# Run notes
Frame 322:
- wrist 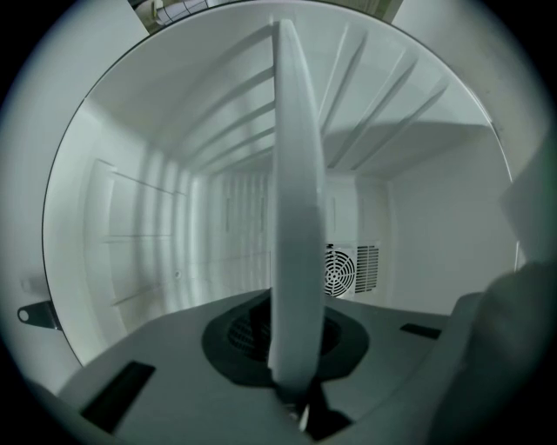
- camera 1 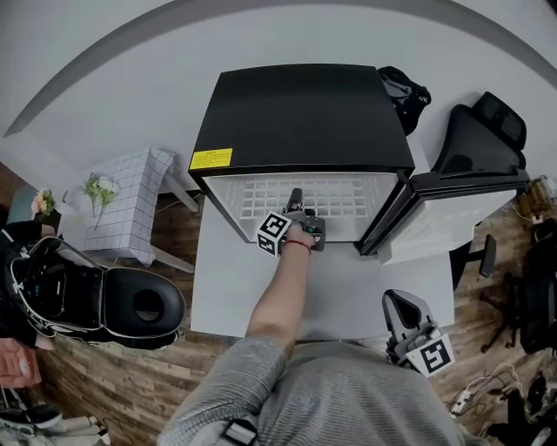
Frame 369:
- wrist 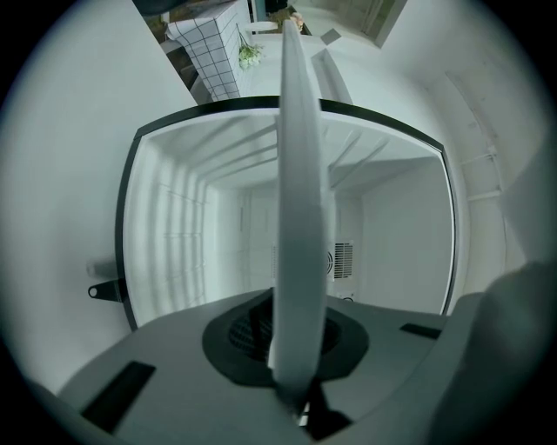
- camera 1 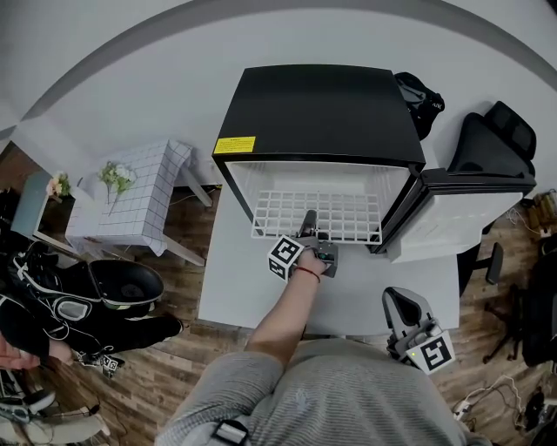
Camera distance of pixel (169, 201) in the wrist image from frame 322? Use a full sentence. Pixel (169, 201) in the wrist image from frame 322 lies at roughly 16 cm from the camera.
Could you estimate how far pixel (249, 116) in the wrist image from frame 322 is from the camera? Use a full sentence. The photo places pixel (249, 116) in the wrist image from frame 322 at a depth of 10 cm.
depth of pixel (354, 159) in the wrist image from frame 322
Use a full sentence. The camera is separated from pixel (354, 159) in the wrist image from frame 322 by 17 cm.
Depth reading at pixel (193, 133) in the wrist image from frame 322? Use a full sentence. Looking through the camera, pixel (193, 133) in the wrist image from frame 322 is about 11 cm away.
